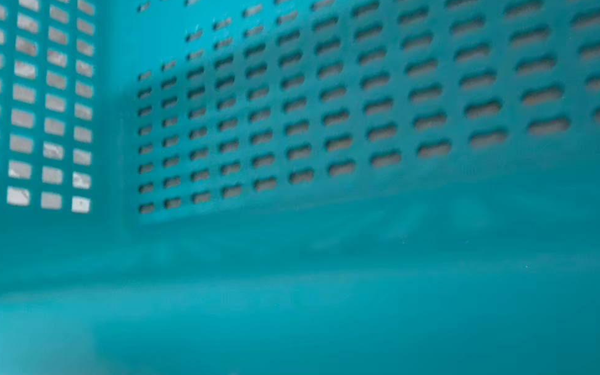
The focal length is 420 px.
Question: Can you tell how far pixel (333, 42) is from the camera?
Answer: 16.5 cm.

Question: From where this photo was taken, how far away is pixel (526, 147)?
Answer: 13.7 cm.

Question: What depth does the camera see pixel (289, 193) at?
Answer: 15.9 cm.

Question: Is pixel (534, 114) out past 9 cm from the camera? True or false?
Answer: True.

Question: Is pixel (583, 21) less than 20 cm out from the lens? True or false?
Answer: True.

